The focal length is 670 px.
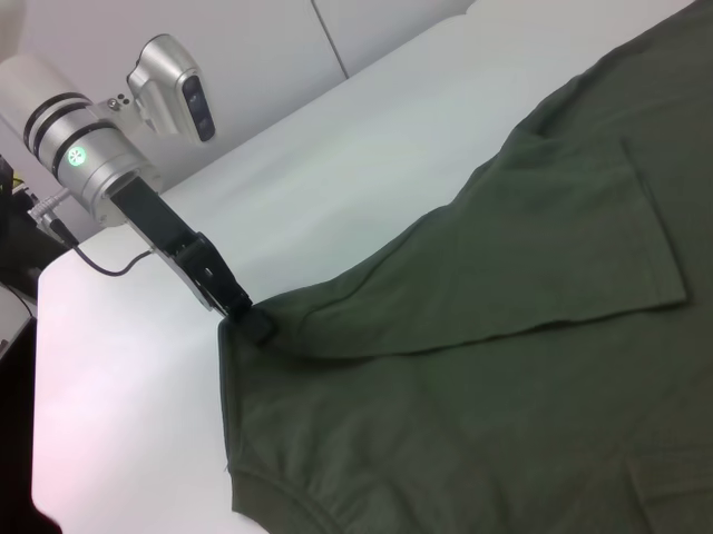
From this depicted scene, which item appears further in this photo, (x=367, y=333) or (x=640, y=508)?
(x=367, y=333)

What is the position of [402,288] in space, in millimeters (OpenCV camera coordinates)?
(28, 13, 469)

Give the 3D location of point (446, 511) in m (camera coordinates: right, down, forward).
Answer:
(0.040, 0.116, 0.327)

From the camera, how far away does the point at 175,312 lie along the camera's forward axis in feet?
1.948

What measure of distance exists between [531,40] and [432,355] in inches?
16.96

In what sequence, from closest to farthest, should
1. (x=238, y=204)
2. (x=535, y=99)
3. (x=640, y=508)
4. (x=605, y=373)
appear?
(x=640, y=508) < (x=605, y=373) < (x=535, y=99) < (x=238, y=204)

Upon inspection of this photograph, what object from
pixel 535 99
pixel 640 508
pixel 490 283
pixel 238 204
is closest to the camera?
pixel 640 508

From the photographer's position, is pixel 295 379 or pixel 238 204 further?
pixel 238 204

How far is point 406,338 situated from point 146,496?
192 millimetres

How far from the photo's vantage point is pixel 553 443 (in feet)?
1.083

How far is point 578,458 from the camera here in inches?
12.52

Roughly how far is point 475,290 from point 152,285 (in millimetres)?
349

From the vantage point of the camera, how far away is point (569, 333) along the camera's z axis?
14.90 inches

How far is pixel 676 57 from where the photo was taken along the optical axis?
55.4 cm

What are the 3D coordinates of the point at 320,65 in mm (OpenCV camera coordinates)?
(-54, -260, 857)

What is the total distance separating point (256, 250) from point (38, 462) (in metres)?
0.241

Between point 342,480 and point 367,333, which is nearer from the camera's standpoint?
point 342,480

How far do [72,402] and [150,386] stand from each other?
0.081 metres

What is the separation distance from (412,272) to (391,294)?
0.024 meters

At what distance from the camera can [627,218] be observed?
0.426 meters

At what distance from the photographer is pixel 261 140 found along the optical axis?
2.688 feet

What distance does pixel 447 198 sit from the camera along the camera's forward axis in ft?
1.780

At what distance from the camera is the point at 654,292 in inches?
14.61
